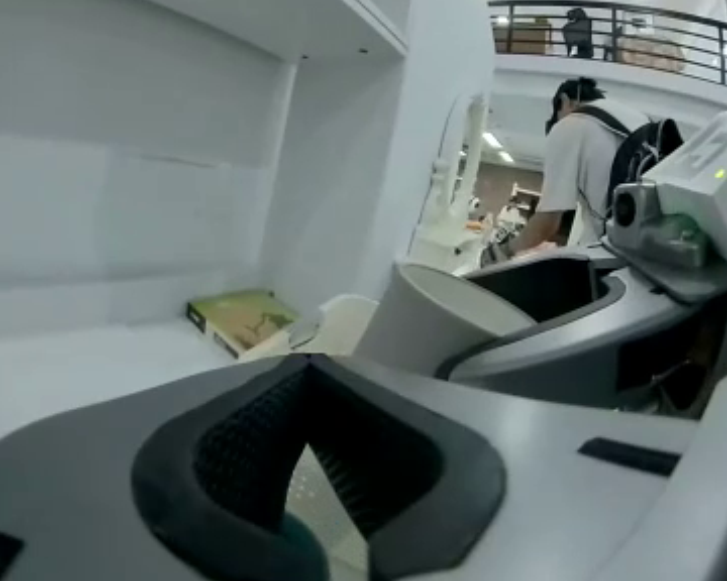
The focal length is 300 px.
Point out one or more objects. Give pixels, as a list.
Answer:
- held cup (457, 309)

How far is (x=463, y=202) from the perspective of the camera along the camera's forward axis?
1661 mm

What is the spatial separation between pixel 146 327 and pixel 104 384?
0.15 meters

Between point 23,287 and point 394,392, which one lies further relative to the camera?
point 23,287

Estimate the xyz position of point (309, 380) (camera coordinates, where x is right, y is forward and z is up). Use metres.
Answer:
(-0.018, 0.112, -0.033)

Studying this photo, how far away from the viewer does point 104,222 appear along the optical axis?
33.9 centimetres

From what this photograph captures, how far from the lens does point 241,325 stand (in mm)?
494

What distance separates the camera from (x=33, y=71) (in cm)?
16.8

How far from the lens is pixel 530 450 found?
0.06m

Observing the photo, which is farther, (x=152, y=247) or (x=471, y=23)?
(x=471, y=23)

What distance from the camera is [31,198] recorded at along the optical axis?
0.789 ft

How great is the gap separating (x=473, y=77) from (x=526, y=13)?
3306 mm

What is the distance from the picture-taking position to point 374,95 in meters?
0.41

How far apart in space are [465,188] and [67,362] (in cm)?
186.4

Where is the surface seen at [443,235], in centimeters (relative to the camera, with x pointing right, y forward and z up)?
(36.0, 136.3, 23.7)

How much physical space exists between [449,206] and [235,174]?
112.7 cm

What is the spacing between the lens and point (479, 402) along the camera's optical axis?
0.258 ft

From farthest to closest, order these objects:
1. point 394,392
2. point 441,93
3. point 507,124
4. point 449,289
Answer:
point 507,124
point 441,93
point 449,289
point 394,392
